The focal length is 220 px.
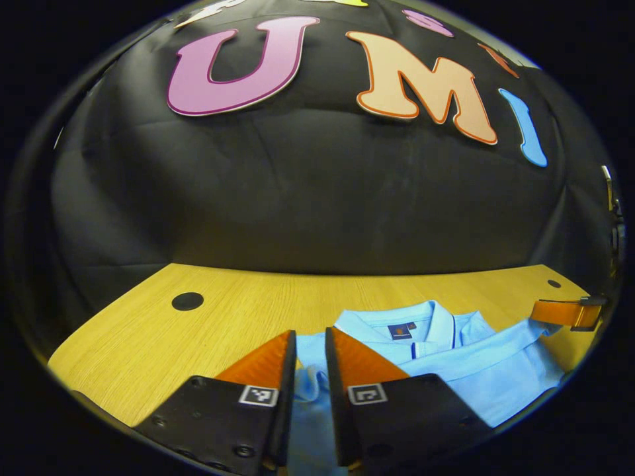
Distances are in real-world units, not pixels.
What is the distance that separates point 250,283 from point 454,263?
0.41 meters

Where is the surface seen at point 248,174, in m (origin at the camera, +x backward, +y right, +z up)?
(-0.313, -0.110, 0.117)

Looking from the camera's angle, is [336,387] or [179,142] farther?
[179,142]

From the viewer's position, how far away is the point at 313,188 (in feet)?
1.07

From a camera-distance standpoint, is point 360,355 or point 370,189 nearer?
point 360,355

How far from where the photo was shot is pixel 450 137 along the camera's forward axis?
11.56 inches

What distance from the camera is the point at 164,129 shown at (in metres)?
0.27

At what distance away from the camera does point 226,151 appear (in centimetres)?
29.6

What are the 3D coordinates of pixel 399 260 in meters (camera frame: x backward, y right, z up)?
(-0.377, 0.155, -0.048)

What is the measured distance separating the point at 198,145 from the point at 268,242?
0.23 m

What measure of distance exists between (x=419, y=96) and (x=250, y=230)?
0.41m

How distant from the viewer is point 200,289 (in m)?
0.30

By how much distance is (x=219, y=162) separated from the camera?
11.90 inches

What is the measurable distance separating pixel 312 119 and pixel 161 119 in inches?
11.43

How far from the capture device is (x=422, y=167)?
31.6 centimetres

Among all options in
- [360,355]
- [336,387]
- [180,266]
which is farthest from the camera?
[180,266]

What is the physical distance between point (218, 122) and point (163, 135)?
4.77 inches

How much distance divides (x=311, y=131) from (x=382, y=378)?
34.4 centimetres

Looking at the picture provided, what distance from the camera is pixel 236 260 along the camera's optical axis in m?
0.37

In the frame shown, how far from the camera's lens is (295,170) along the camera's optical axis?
315mm

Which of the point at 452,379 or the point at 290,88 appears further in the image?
the point at 290,88

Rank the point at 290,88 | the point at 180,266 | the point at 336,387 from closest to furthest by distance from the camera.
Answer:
the point at 336,387 < the point at 290,88 < the point at 180,266

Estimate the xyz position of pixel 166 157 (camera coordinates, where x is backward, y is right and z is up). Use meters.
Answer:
(-0.288, -0.274, 0.170)
